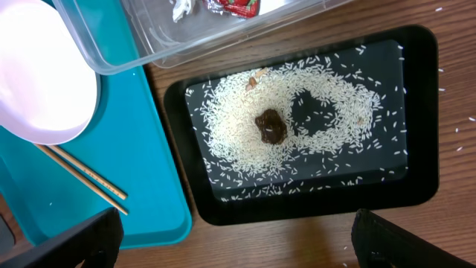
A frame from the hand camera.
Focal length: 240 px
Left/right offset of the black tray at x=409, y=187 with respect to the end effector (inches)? 8.1 inches to the right
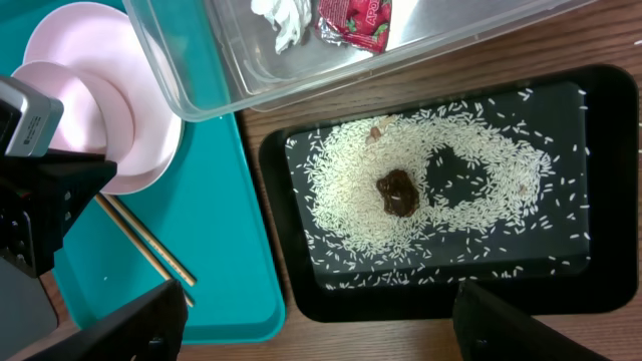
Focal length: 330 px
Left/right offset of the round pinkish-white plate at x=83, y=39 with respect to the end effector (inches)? 9.3 inches to the left
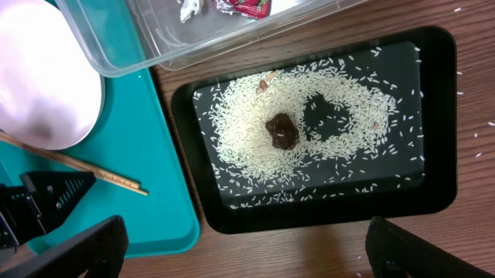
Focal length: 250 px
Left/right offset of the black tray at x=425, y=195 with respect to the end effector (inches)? 8.1 inches to the right
